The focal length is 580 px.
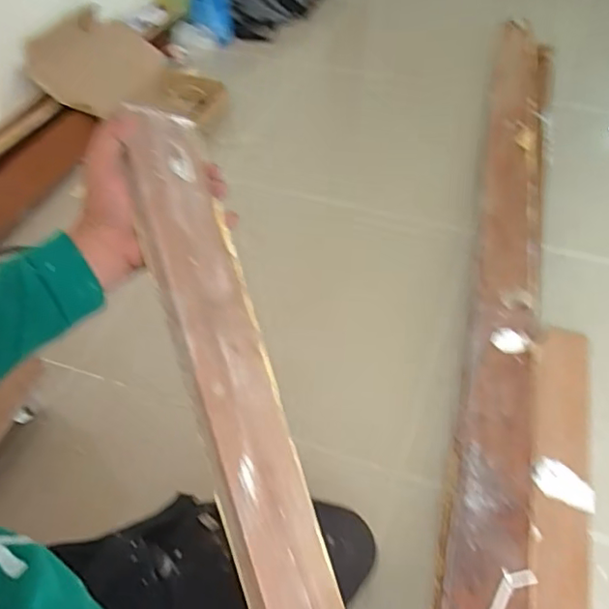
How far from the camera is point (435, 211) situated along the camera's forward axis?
4.398ft

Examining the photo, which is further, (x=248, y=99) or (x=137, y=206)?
(x=248, y=99)

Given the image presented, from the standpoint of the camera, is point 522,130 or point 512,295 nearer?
point 512,295

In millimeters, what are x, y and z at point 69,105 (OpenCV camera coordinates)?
(-588, -495, 1471)

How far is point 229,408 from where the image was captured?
509 millimetres

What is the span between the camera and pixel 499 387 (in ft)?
2.920

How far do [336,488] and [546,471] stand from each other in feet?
1.066

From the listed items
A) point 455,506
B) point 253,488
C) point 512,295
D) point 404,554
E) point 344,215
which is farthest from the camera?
point 344,215

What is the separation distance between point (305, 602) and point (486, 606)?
292mm

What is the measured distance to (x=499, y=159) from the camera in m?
1.344

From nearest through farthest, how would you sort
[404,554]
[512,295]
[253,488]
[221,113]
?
1. [253,488]
2. [404,554]
3. [512,295]
4. [221,113]

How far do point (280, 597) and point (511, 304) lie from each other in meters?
0.672

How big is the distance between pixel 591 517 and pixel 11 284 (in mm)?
812

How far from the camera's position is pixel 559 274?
3.731 feet

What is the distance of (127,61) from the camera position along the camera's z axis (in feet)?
5.315

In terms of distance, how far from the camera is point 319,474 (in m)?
0.923

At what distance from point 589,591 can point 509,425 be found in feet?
0.785

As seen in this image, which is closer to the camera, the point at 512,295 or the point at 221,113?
the point at 512,295

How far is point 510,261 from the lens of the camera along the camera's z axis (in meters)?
1.046

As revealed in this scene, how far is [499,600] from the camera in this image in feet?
2.218

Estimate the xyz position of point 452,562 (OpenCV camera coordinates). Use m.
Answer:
(0.190, 0.330, 0.722)

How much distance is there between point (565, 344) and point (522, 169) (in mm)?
424

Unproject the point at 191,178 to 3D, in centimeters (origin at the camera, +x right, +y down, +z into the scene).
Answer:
(-11.1, -12.4, 57.5)
